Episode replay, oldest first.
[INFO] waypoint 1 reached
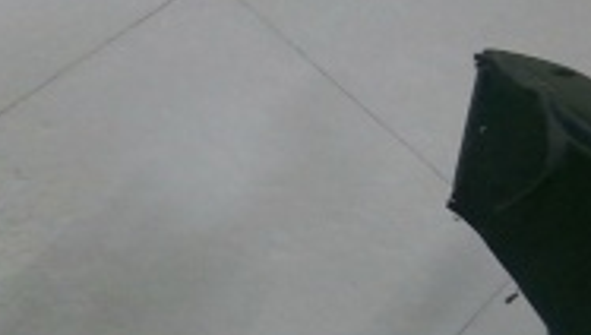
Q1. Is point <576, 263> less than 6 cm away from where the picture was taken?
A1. nope

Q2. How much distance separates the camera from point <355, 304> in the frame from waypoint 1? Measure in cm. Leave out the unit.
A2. 13.2

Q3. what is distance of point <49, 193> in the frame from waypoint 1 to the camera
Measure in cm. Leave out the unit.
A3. 13.0

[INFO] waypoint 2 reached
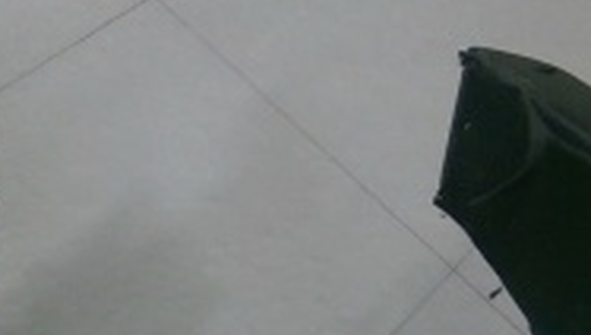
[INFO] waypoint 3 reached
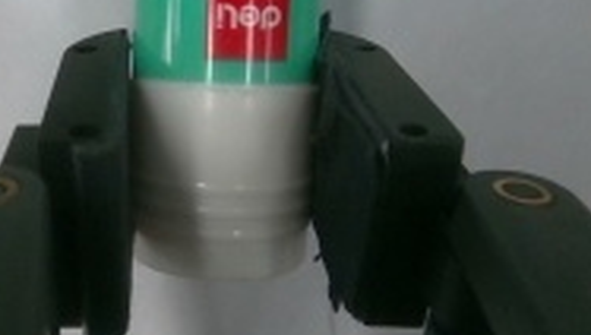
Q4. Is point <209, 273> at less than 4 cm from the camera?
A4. nope

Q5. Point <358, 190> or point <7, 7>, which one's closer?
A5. point <358, 190>

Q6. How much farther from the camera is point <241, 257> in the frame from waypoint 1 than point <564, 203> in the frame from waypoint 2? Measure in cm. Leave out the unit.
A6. 4.5

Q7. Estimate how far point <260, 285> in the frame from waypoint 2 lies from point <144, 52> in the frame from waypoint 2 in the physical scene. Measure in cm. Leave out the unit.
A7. 6.1

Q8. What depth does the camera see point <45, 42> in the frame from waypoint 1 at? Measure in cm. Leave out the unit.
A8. 14.6

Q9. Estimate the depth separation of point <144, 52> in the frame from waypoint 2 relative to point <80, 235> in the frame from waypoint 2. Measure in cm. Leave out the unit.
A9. 2.4

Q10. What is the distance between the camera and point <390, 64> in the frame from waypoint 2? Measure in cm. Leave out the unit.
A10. 16.8

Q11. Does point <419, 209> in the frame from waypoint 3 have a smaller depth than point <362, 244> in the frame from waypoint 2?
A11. yep

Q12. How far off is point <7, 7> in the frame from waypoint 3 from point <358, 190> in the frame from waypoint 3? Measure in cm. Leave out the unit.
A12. 7.2

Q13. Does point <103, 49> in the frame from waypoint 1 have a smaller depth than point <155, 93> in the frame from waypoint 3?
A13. nope

